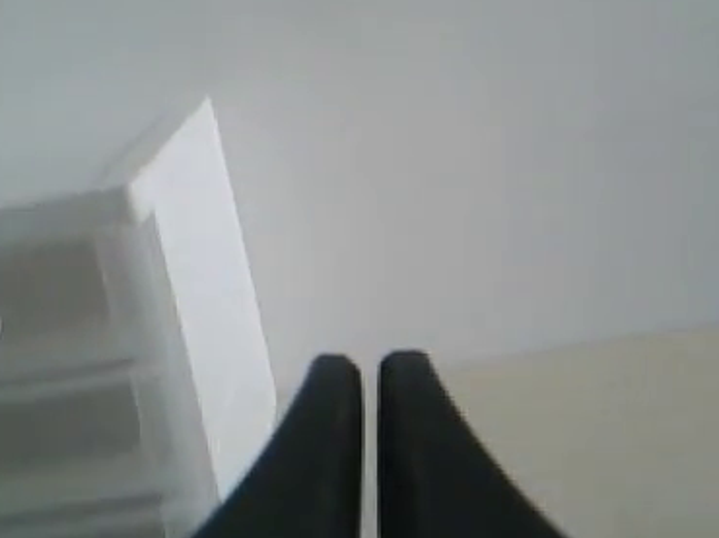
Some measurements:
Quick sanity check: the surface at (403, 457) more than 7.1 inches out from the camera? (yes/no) No
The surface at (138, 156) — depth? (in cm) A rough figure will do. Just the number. 47
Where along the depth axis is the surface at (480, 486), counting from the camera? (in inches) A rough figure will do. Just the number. 3
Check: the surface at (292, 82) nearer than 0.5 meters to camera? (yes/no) No
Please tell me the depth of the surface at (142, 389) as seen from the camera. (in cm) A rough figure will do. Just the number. 47
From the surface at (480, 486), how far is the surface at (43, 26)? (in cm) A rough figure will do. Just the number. 63
